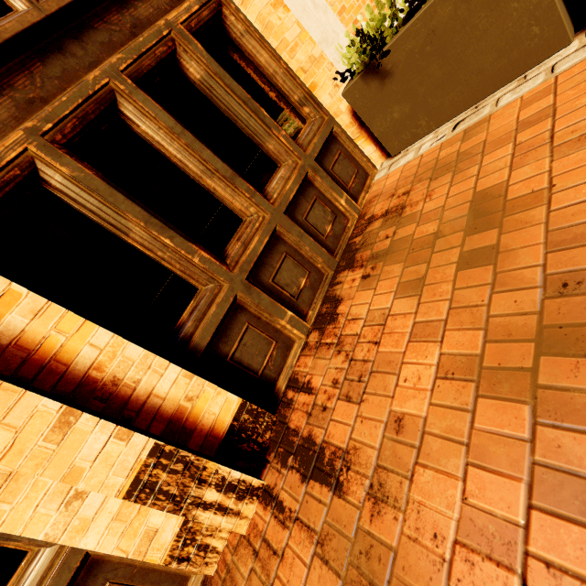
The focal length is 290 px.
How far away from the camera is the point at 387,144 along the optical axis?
3033mm

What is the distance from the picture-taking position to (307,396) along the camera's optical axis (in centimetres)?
204

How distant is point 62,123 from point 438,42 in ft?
8.83

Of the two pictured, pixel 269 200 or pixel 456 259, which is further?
pixel 269 200

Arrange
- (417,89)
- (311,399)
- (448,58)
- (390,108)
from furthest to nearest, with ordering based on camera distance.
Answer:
1. (390,108)
2. (417,89)
3. (448,58)
4. (311,399)

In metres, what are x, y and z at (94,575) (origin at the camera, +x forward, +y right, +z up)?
(1.62, -1.10, -1.56)

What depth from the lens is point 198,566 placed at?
174cm

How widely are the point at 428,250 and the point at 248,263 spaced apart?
4.35ft

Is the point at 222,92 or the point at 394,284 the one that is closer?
the point at 394,284

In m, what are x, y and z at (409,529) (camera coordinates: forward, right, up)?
(1.13, 0.45, -0.91)

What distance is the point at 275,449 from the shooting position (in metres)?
1.99

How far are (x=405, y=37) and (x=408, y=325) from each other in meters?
2.24

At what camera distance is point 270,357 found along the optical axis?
2406mm

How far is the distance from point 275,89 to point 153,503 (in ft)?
11.6

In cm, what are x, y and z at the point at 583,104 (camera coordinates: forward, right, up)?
(168, 166, 108)

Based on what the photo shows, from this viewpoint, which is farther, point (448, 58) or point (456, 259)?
point (448, 58)

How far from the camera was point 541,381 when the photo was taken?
108 cm

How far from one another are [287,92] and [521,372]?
3.15 m

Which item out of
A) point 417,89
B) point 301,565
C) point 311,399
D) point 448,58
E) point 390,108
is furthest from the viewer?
point 390,108

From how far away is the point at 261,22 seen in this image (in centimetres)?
270

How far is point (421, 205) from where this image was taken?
7.60 ft

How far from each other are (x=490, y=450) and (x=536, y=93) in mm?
2401

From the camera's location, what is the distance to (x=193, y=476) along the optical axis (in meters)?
1.65
